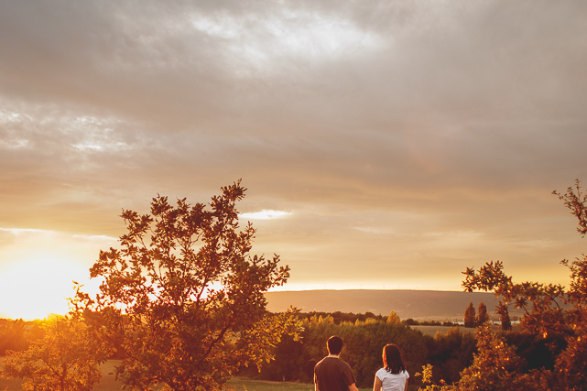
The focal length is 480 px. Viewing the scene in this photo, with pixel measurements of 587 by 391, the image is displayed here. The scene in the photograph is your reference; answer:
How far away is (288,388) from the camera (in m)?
23.9

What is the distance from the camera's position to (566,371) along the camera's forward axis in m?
5.48

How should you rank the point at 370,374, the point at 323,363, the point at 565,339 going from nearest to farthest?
1. the point at 565,339
2. the point at 323,363
3. the point at 370,374

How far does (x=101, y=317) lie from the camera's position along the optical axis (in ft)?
16.7

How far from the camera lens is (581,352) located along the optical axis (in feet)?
17.3

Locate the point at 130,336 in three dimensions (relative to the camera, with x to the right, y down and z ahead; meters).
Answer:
(-1.85, 1.61, 5.21)

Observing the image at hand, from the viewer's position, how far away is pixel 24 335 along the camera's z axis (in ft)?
41.4

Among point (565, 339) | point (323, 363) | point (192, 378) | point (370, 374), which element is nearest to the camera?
point (192, 378)

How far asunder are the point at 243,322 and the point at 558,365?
139 inches

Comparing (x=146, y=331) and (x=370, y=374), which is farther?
(x=370, y=374)

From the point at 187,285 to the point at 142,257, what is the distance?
630mm

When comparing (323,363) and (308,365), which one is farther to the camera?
(308,365)

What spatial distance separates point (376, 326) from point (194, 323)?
22.6m

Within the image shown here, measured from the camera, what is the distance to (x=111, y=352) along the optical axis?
5212 mm

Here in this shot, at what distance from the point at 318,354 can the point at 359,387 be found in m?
2.82

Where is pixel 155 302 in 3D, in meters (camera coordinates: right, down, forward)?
(-1.60, 1.24, 5.33)

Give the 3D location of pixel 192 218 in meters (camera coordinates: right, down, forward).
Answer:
(-1.21, 0.28, 5.60)

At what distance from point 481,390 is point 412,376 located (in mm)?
22152

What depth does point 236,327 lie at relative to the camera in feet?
17.2

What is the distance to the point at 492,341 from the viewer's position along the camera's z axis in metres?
6.20

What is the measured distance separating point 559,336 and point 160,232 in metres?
4.89

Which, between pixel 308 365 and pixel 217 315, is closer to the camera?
pixel 217 315

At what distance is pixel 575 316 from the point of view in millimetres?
5729
